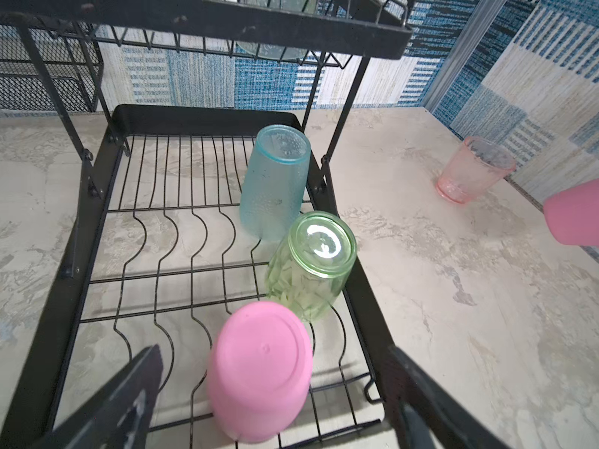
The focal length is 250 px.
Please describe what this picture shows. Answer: The picture shows a black wire dish rack holding several upturned cups on a pale marbled surface, with further pink cups to the right.
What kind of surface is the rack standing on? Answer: A pale, marbled countertop
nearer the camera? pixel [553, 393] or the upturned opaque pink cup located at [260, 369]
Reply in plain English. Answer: It looks like the upturned opaque pink cup located at [260, 369] is nearer.
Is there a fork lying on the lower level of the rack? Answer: No, there is not.
